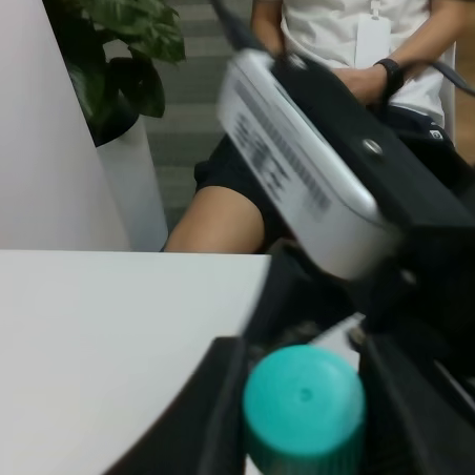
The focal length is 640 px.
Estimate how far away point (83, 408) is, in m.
0.534
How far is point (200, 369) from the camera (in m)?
0.106
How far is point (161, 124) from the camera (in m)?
2.447
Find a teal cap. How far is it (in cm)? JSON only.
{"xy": [304, 393], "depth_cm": 10.5}
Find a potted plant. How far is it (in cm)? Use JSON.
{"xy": [96, 7], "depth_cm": 126.7}
